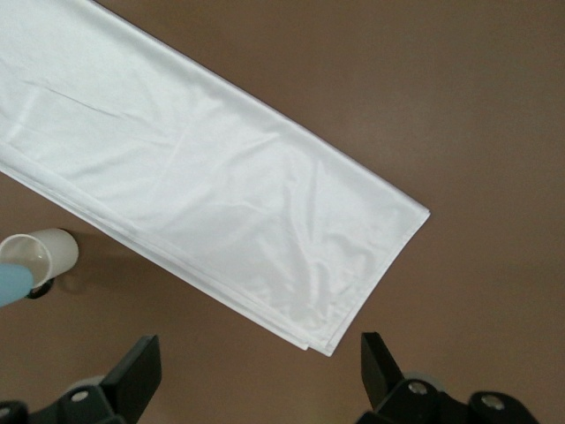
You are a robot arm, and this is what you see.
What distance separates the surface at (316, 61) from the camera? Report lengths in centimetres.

59.8 centimetres.

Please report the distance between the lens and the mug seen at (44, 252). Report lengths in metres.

0.606 metres.

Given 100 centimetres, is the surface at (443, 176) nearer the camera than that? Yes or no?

Yes.

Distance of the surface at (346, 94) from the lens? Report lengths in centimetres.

60.3 centimetres.

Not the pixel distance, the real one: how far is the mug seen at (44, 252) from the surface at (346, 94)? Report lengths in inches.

23.9 inches.

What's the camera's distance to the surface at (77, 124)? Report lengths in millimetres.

616 millimetres.

